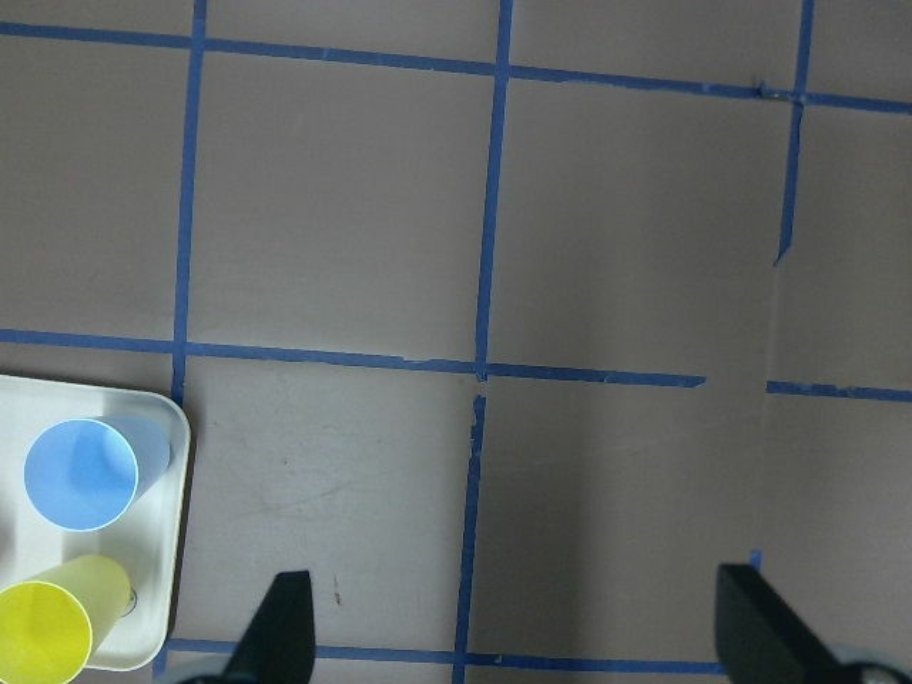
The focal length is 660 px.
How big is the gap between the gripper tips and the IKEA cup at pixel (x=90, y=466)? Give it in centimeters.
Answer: 41.5 cm.
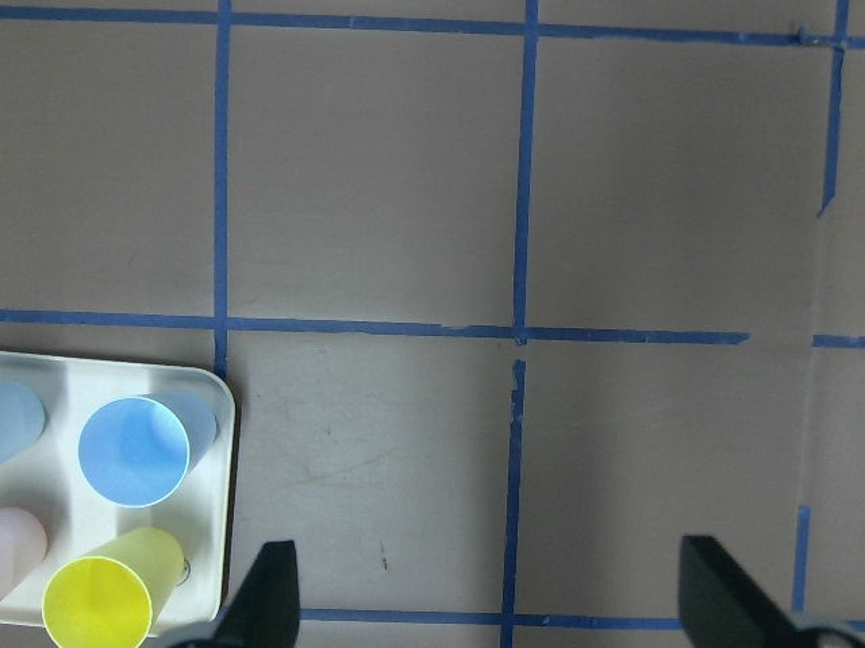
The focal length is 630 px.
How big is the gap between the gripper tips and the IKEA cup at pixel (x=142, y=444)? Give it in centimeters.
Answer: 37.1 cm.
